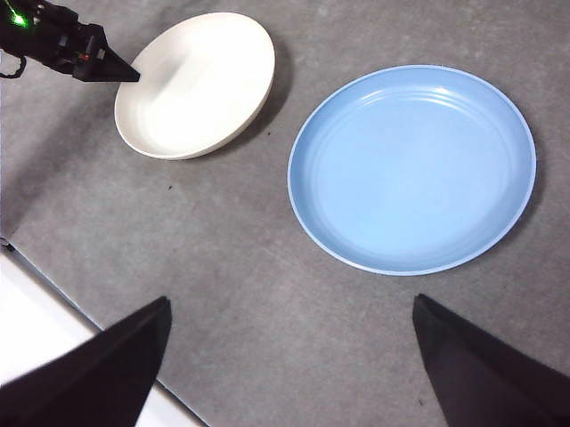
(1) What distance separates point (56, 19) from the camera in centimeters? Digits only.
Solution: 38.4
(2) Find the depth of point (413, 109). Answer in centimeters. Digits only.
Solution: 37.6
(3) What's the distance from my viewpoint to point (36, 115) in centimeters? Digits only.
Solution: 55.8
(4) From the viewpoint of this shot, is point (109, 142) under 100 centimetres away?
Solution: yes
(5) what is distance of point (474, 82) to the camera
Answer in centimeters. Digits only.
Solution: 34.7
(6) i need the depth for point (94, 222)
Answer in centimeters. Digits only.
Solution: 44.8
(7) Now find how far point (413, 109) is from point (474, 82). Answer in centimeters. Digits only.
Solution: 5.4
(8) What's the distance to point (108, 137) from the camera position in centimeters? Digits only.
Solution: 49.7
